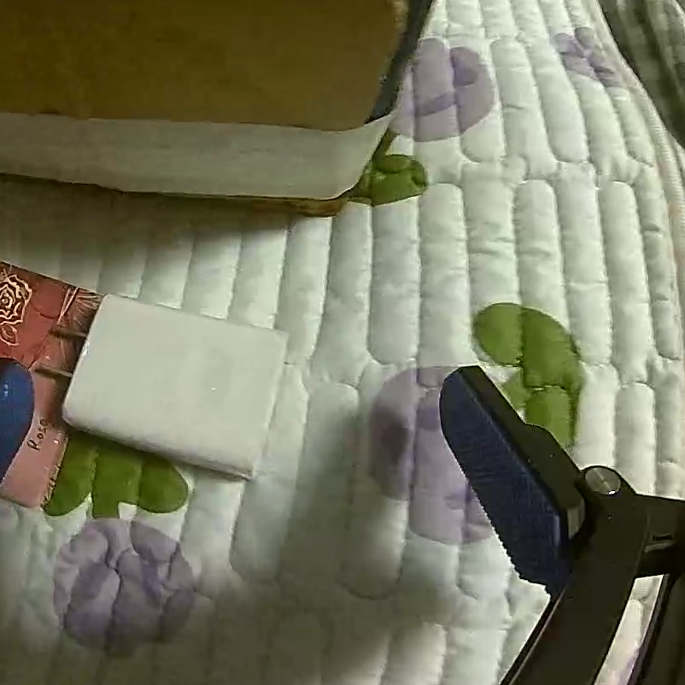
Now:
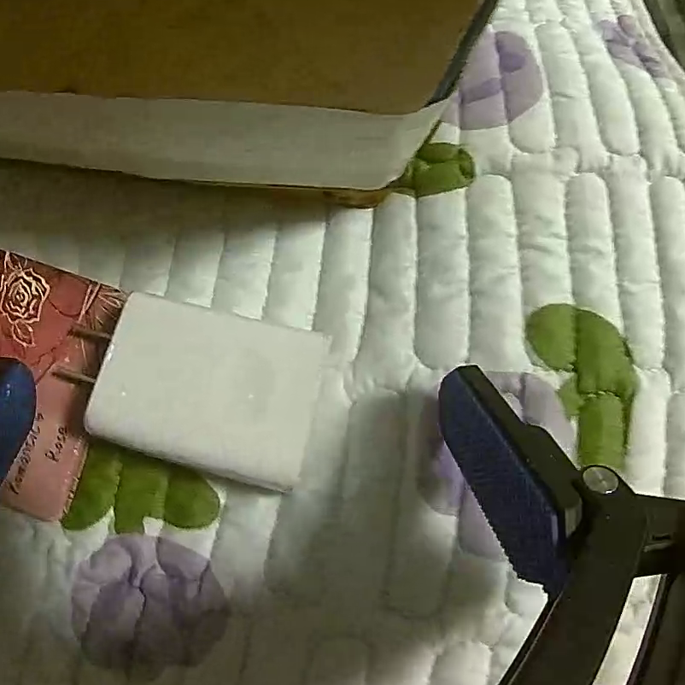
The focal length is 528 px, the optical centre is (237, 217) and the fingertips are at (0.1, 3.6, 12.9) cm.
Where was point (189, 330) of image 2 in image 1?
[161, 330]
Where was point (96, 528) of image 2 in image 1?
[75, 513]
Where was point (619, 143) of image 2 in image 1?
[568, 151]
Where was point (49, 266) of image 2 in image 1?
[31, 271]
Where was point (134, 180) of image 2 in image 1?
[114, 192]
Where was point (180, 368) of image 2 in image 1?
[152, 364]
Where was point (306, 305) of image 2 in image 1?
[268, 306]
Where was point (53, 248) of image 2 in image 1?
[39, 255]
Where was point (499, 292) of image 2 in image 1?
[447, 293]
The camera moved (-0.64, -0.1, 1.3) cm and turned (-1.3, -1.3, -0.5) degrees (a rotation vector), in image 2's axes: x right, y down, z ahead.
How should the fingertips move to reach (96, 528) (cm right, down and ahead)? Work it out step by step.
Match in image 1: (75, 513)
Lens distortion: significant, but it mostly cancels in the depth
With the camera's turn undone = (75, 513) rotated by (1.3, 1.3, 0.5) degrees = (87, 494)
Disparity in y = 494 - 528 = -34 px
Pixels from centre = 494 - 217 = 277 px
Depth = (focal length × move down - pixels from centre × move ahead) / disparity = (528 × (-0.1) - 277 × 1.3) / (-34) = (-52.8 - 360.1) / (-34) = -412.9 / (-34) = 12.1 cm
Right of the camera ≈ -3.8 cm
Down from the camera ≈ 8.4 cm
From the fingertips = (right, down, depth) - fingertips = (-3.8, 8.4, 12.1) - (0.1, 3.6, 12.9) = (-3.9, 4.8, -0.8) cm
If I closed now, would that point be between the fingertips? no
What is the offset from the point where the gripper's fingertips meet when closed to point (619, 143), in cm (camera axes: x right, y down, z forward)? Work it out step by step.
Match in image 1: (568, 151)
Lens distortion: too large to triangulate
Depth by eye ≈ 13.3 cm
Right of the camera ≈ 12.0 cm
Down from the camera ≈ -2.3 cm
From the fingertips = (right, down, depth) - fingertips = (12.0, -2.3, 13.3) - (0.1, 3.6, 12.9) = (11.9, -5.9, 0.4) cm
If I closed now, would that point be between the fingertips? no
